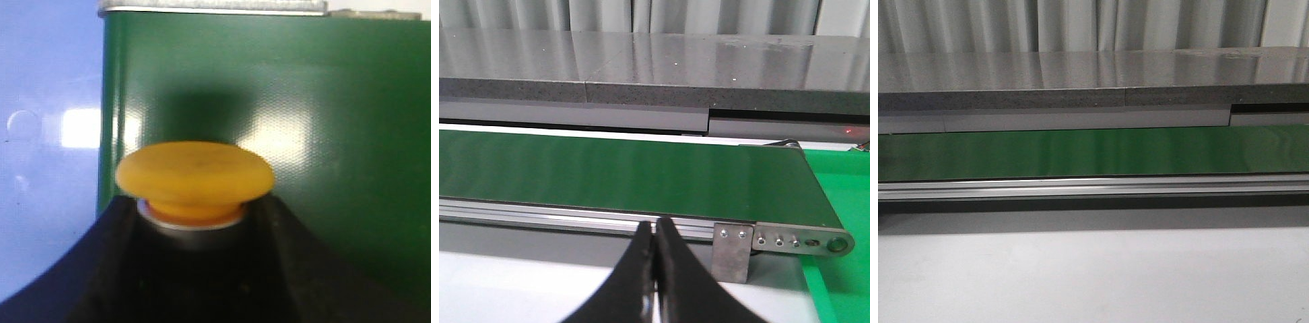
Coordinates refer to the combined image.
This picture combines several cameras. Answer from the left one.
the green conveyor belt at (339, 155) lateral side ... Right.
